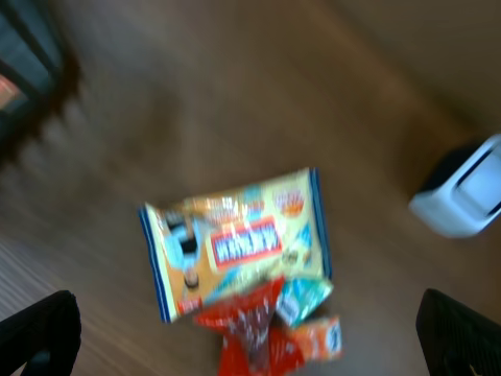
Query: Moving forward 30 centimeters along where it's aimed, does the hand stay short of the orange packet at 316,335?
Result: nope
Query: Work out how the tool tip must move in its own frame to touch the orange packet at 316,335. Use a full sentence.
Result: In the end effector's own frame, reaching the orange packet at 316,335 takes a move of 0.087 meters right, 0.289 meters down and 0.237 meters forward.
